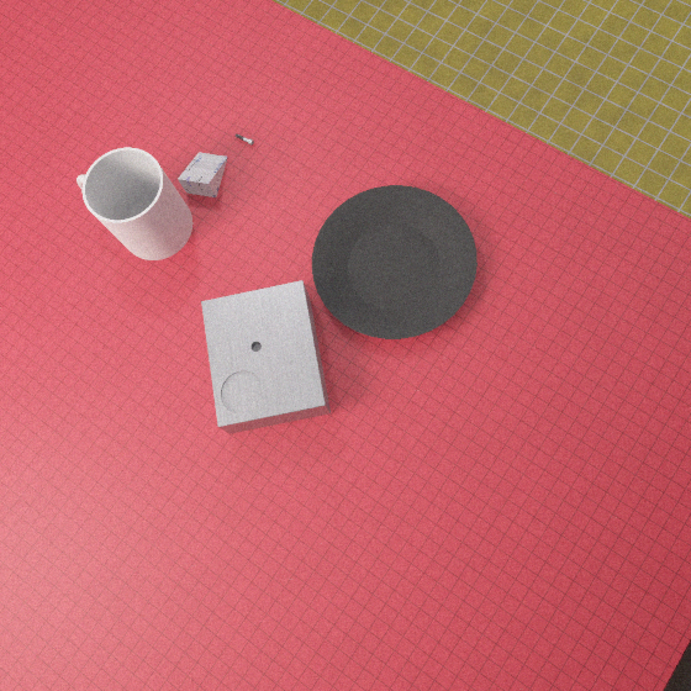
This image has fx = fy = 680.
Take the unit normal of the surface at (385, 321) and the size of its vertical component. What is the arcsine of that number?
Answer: 64°
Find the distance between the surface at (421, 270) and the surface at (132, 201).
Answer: 0.379 m
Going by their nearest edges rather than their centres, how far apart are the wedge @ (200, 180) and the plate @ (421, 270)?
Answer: 0.150 m
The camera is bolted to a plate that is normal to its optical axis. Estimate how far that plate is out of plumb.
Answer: 74°
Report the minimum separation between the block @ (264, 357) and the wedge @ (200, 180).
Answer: 0.157 m
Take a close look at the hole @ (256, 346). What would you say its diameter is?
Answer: 0.012 m
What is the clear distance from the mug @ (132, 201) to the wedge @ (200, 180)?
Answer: 0.011 m
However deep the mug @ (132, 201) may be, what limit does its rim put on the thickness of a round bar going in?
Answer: 0.087 m
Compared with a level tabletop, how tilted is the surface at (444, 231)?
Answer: 26°
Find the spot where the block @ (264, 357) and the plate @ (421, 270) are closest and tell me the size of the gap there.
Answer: 0.011 m
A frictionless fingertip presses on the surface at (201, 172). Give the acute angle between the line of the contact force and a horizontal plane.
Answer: 59°
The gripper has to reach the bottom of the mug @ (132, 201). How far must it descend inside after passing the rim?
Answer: 0.107 m
